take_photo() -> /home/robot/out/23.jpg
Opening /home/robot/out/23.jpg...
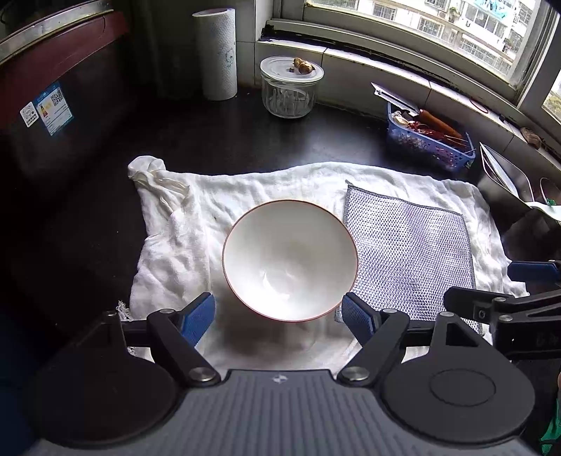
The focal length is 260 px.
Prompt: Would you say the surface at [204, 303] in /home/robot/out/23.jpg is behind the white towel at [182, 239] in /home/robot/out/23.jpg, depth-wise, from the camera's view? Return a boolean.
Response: False

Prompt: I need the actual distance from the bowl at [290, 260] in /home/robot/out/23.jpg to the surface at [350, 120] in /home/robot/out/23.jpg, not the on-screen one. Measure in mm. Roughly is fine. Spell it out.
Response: Two hundred ninety-eight millimetres

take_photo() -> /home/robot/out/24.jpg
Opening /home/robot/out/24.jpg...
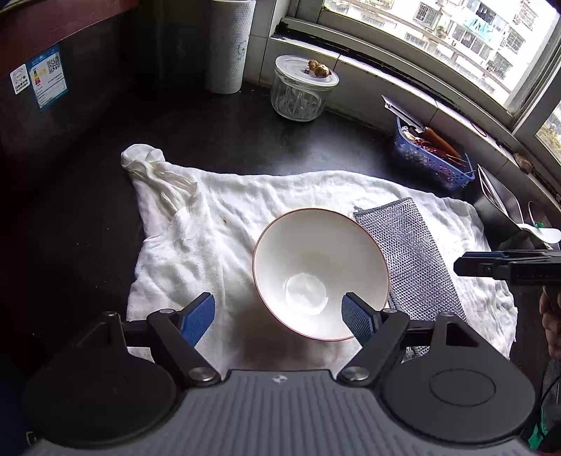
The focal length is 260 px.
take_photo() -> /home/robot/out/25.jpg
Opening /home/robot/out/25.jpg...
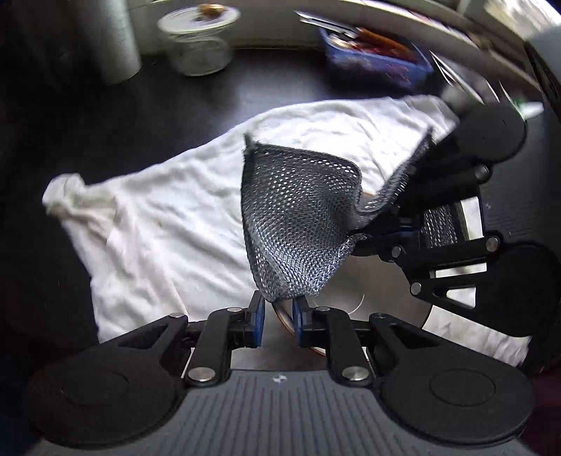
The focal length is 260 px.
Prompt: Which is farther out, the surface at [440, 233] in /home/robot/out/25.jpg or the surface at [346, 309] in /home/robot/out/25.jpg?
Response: The surface at [346, 309] in /home/robot/out/25.jpg

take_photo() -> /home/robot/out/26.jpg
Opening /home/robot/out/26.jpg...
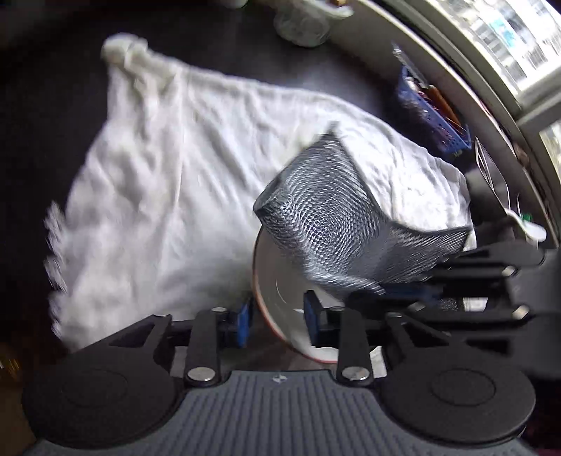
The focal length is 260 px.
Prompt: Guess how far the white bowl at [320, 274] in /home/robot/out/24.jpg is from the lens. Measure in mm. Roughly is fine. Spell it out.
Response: Two hundred forty millimetres

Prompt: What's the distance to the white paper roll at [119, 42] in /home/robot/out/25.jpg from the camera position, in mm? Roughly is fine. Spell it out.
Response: Two hundred thirty-eight millimetres

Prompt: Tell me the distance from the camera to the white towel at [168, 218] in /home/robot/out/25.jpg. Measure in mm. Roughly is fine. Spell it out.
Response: Two hundred seventeen millimetres

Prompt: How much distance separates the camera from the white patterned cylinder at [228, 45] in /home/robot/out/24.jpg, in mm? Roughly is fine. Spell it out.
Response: Three hundred twenty-seven millimetres

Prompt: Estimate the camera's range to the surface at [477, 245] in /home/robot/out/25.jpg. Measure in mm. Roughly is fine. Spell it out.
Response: Ninety-eight millimetres

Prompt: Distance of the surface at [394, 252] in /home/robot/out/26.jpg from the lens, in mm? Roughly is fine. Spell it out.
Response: One hundred fifty-four millimetres

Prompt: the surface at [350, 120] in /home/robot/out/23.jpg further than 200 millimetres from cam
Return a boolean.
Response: True

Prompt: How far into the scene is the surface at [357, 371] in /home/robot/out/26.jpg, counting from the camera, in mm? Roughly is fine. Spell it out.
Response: Sixty millimetres

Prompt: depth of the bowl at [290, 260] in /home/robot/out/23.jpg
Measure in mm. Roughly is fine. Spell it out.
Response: Two hundred fifty-nine millimetres

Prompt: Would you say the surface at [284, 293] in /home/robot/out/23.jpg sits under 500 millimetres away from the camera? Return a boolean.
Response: True

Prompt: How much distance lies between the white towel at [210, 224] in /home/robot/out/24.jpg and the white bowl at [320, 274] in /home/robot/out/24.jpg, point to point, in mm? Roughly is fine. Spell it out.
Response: One hundred sixteen millimetres

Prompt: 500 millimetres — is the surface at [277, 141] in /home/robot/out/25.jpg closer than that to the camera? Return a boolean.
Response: True

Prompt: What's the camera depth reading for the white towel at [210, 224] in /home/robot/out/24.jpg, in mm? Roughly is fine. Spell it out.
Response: Two hundred fifty millimetres

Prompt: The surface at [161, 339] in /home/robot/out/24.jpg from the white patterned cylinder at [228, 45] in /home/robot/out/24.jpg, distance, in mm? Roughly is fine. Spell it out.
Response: Four hundred fourteen millimetres

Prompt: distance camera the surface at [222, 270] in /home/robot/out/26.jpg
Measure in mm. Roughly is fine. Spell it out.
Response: One hundred eighty-five millimetres

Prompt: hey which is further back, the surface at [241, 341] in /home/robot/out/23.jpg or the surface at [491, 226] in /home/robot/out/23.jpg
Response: The surface at [491, 226] in /home/robot/out/23.jpg

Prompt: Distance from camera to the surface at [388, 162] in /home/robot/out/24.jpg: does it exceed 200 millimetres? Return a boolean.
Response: True

